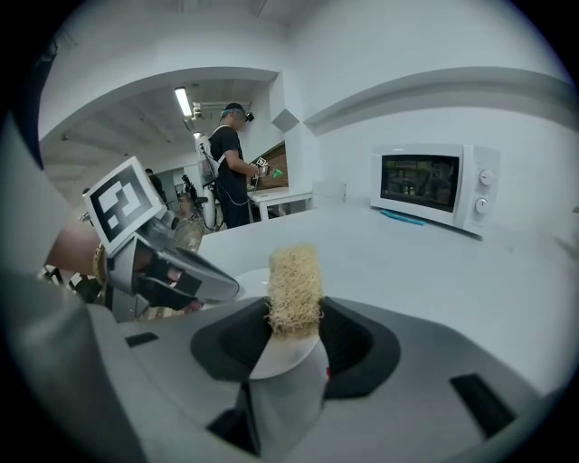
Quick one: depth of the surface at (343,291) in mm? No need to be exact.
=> roughly 170 mm
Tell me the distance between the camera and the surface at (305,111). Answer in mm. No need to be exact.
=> roughly 1120 mm
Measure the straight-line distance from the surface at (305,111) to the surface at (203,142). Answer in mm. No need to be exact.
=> roughly 1010 mm
